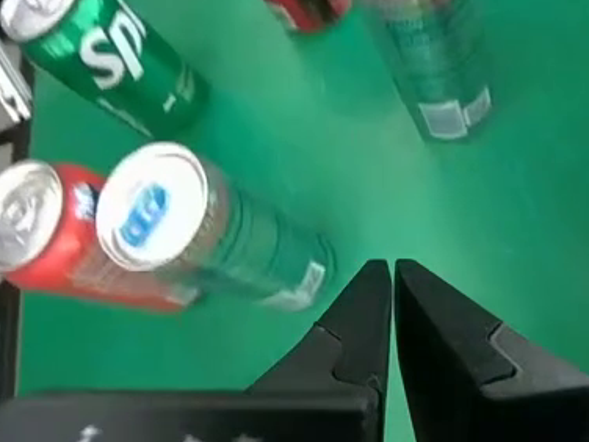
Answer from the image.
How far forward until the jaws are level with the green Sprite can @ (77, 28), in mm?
206
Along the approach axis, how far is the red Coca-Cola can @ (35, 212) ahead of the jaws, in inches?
4.9
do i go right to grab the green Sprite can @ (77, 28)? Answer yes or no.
No
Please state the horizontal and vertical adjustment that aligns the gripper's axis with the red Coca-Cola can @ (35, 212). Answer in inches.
left: 6.2 and down: 1.3
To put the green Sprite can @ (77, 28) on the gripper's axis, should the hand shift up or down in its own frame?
up
